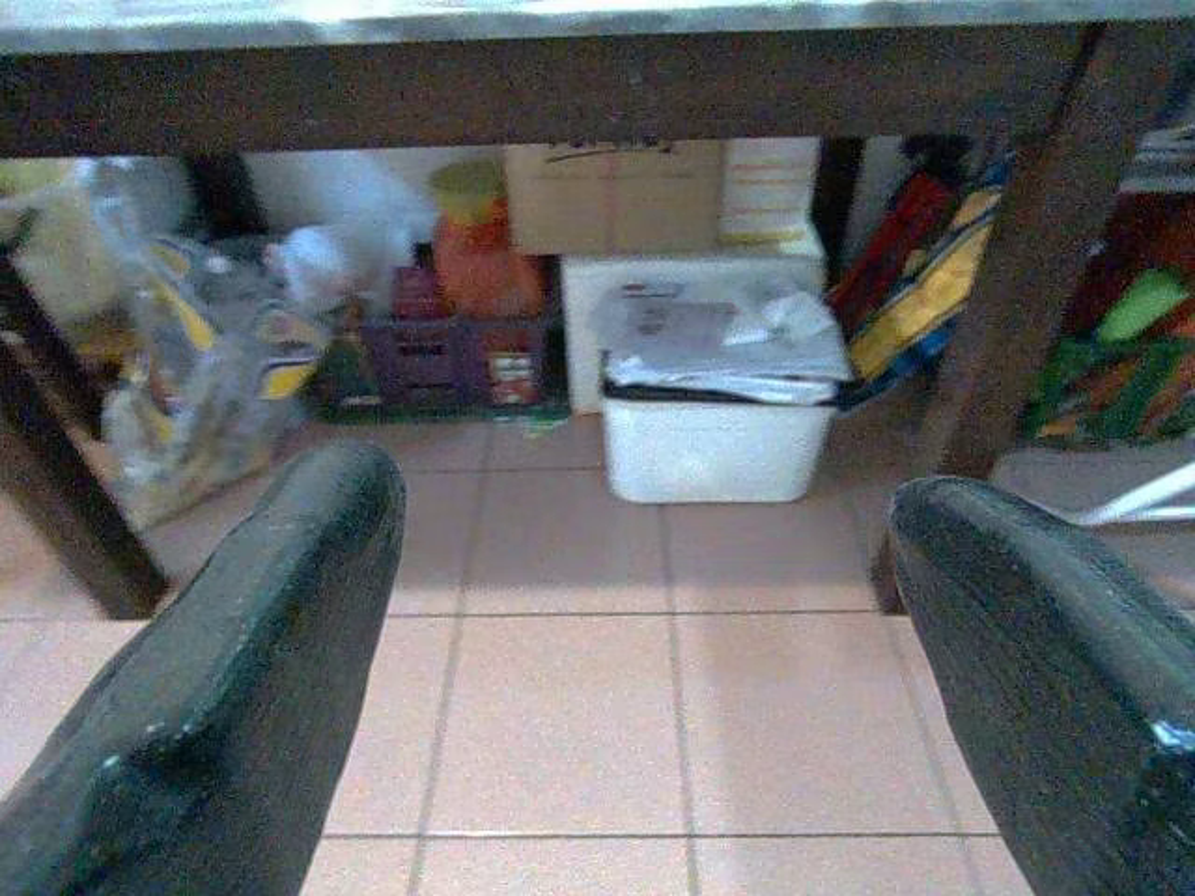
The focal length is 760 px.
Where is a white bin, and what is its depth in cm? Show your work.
Position in the image: (674, 452)
Opposite edges: (608, 448), (816, 457)
Size in the image = sqrt((816 - 608)^2 + (457 - 448)^2) = 208 px
Real size ≈ 27.6 cm
Distance from the camera = focal length * real size / size in the image = 760 * 27.6 / 208 = 100.8 cm
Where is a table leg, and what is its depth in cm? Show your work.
Position in the image: (1055, 206)
Opposite edges: (998, 222), (1085, 261)
Size in the image = sqrt((1085 - 998)^2 + (261 - 222)^2) = 95 px
Real size ≈ 7.3 cm
Distance from the camera = focal length * real size / size in the image = 760 * 7.3 / 95 = 58.4 cm
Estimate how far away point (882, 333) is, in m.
1.03
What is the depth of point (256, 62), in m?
0.51
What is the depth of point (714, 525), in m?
1.04
